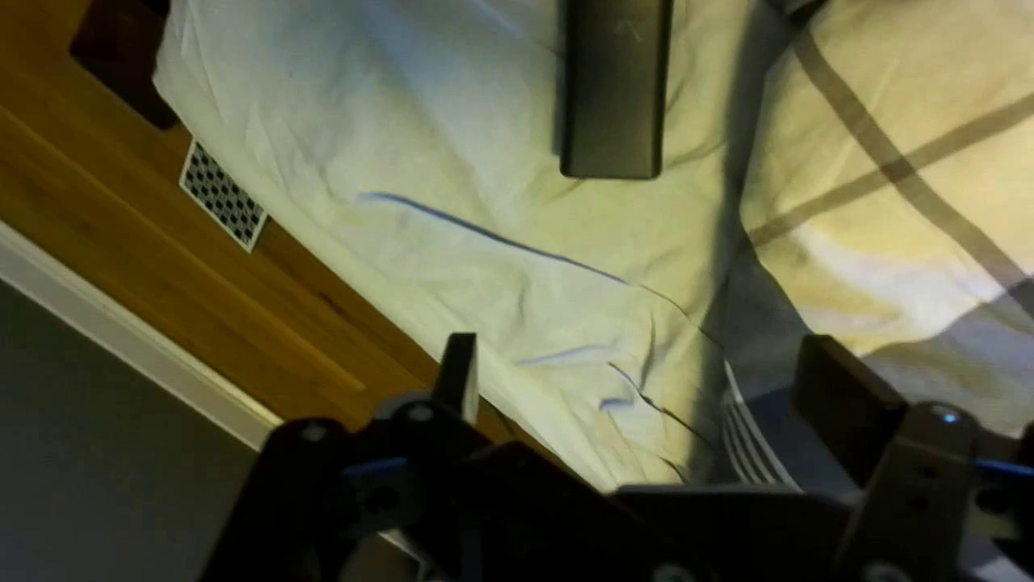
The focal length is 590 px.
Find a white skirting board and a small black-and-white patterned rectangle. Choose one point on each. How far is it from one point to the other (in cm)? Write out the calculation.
White skirting board: at (136, 347), depth: about 149.5 cm
Small black-and-white patterned rectangle: at (221, 196), depth: about 118.4 cm
Difference in the image plane: about 49.7 cm
Depth difference = 149.5 - 118.4 = 31.1 cm
Total distance = sqrt(difference in the image plane^2 + depth difference^2) = sqrt(49.7^2 + 31.1^2) = 58.6 cm
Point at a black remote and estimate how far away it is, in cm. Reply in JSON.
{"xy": [616, 97], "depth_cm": 28.4}
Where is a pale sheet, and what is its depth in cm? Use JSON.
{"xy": [484, 283], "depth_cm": 38.2}
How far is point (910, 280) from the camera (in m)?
0.254
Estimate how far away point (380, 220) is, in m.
0.362
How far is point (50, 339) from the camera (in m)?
1.387
